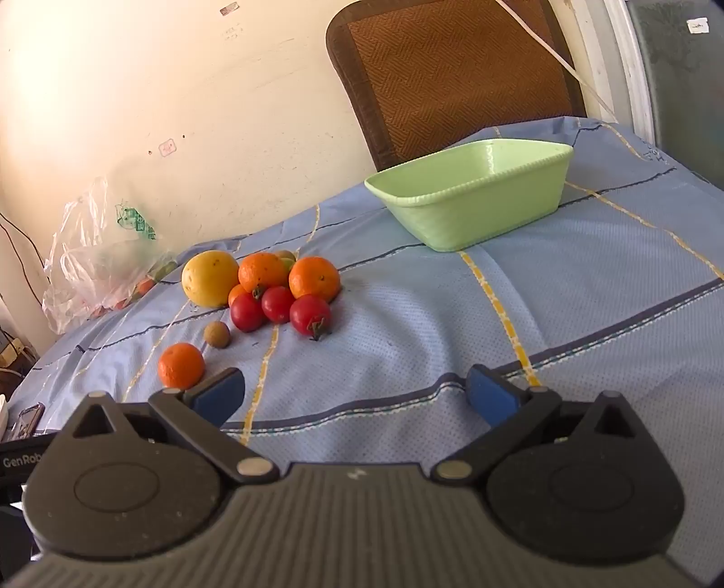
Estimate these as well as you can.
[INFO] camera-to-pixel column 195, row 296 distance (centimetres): 31
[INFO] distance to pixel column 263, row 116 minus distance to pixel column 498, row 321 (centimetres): 29
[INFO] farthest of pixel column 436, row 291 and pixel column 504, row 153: pixel column 504, row 153
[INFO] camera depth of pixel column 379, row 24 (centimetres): 35
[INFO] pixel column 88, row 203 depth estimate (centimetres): 48
